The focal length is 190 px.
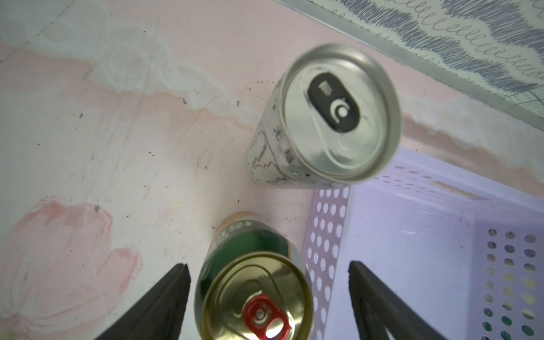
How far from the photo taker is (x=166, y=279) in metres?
0.082

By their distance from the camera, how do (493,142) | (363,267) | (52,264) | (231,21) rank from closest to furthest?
(363,267) < (52,264) < (231,21) < (493,142)

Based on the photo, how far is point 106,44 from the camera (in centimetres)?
19.7

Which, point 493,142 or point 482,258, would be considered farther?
point 493,142

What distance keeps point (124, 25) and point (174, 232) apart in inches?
8.31

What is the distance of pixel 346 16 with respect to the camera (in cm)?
27.5

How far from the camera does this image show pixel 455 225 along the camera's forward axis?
0.257 metres

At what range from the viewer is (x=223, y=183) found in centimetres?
20.5

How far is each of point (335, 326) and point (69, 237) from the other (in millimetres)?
277

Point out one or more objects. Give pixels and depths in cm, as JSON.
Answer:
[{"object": "slim silver can", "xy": [338, 114], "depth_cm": 7.6}, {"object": "gold-topped can", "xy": [253, 297], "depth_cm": 9.1}]

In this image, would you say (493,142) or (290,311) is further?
(493,142)

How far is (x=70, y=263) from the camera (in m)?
0.171

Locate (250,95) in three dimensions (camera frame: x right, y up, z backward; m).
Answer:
(-0.021, 0.076, -0.222)

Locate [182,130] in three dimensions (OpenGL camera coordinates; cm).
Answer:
(-9.2, 3.5, -20.3)

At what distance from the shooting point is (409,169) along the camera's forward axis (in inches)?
6.54

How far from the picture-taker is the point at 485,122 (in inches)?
11.51

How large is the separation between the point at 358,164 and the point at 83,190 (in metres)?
0.234

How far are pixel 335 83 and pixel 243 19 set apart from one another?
0.211 meters
